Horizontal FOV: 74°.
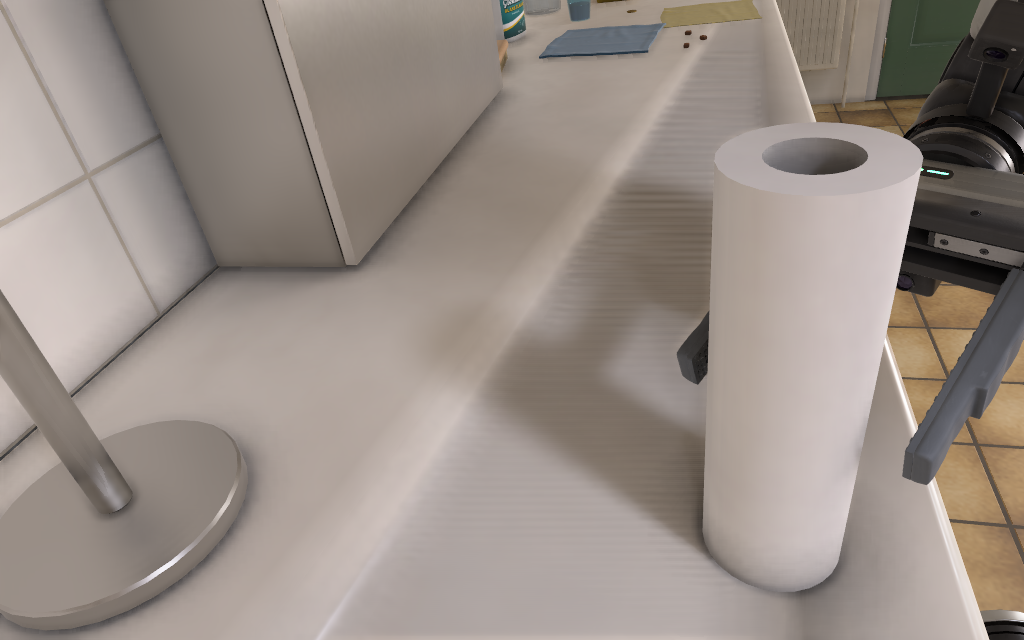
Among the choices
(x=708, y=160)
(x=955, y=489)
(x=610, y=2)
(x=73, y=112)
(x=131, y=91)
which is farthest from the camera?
(x=610, y=2)

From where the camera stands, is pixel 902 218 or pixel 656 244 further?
pixel 656 244

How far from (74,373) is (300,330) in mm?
197

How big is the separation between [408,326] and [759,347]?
0.394 meters

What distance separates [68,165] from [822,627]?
66.6 centimetres

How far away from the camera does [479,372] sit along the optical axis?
0.552 metres

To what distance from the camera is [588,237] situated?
0.717m

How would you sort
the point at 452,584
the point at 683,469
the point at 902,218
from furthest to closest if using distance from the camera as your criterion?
the point at 683,469 > the point at 452,584 > the point at 902,218

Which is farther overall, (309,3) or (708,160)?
(708,160)

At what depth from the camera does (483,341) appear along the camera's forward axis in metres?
0.587

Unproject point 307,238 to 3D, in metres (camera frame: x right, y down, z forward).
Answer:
(-0.218, -0.087, 0.724)

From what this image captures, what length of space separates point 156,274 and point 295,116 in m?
0.221

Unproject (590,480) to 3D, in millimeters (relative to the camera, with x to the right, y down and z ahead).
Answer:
(51, 104, 442)

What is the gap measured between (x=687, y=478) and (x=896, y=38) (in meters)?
3.656

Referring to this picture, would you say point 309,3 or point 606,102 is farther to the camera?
point 606,102

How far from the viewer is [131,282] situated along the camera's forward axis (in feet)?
2.176

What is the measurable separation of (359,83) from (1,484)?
0.481m

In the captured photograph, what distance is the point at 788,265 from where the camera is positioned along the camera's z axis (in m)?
0.254

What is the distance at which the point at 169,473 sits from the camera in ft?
1.565

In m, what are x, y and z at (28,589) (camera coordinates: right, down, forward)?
(-0.291, 0.162, 0.409)

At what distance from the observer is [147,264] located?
2.236 ft

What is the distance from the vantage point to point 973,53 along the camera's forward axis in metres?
0.353

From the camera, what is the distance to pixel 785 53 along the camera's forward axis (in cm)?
117.2
